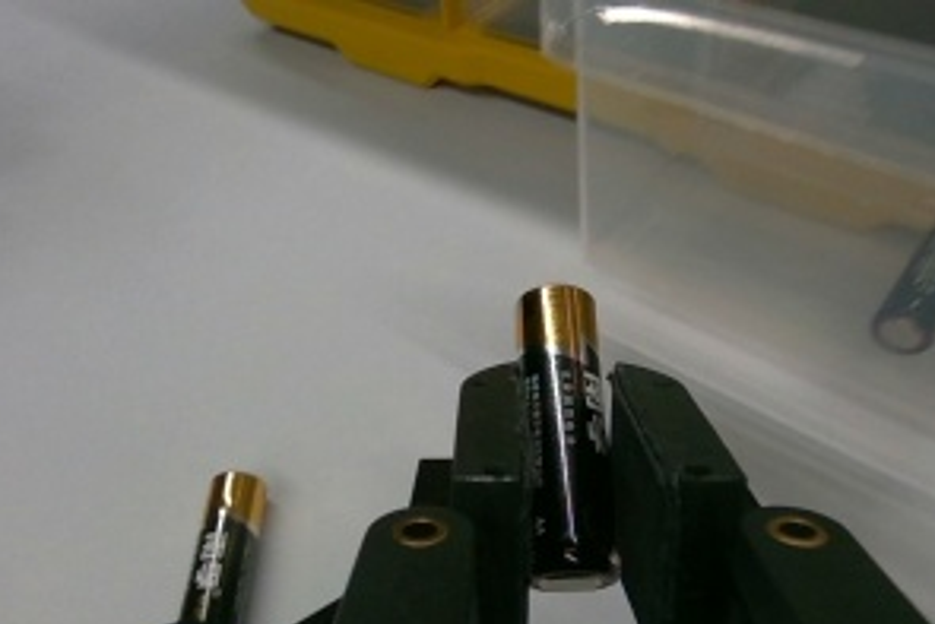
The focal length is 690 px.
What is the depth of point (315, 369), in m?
0.210
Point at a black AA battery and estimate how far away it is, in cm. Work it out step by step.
Position in the image: (232, 511)
Edges: (198, 543), (250, 553)
Span in the image = √((250 - 198)² + (553 - 543)²) = 53 px
Actual span ≈ 1.3 cm
Distance = focal length × actual span / span in the image = 690 × 1.3 / 53 = 16.9 cm
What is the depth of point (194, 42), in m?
0.358
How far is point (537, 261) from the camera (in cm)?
22.9
